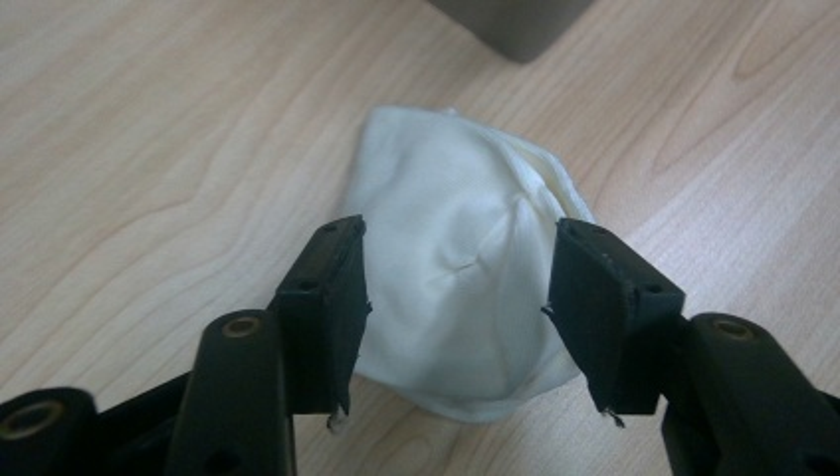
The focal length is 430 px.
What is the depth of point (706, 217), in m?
0.148
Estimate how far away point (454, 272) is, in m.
0.124
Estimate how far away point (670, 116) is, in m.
0.156
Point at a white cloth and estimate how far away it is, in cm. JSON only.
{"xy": [452, 312], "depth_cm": 12.2}
